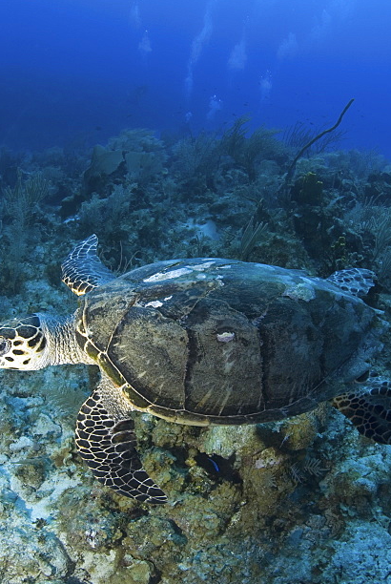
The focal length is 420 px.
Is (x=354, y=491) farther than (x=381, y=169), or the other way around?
(x=381, y=169)

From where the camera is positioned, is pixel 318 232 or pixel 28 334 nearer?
pixel 28 334

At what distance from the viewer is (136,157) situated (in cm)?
870

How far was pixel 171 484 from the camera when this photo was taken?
334 cm

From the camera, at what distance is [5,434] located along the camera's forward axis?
3841 millimetres

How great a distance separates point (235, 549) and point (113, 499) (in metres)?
1.00

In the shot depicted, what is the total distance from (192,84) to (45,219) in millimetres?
60485

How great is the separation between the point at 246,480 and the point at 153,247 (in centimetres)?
363

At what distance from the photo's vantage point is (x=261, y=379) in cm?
311

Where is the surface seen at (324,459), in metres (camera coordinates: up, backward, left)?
(-1.33, -3.44, -1.02)

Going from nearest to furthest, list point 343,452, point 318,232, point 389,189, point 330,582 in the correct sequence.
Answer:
point 330,582 → point 343,452 → point 318,232 → point 389,189

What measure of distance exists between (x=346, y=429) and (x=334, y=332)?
93 cm

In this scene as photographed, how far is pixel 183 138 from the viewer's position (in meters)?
16.6

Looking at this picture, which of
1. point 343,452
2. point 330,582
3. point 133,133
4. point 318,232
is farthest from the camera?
point 133,133

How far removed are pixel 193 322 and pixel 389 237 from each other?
382 centimetres

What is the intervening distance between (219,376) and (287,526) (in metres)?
1.22

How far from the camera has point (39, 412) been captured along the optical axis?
404 centimetres

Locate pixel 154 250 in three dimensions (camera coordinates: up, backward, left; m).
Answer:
(0.60, -6.05, 0.61)

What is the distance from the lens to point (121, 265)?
567cm

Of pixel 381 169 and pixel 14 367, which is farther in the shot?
pixel 381 169

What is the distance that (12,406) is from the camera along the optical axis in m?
4.06

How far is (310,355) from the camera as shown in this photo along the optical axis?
126 inches

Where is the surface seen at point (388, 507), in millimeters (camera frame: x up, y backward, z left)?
(-1620, -3271, -1448)
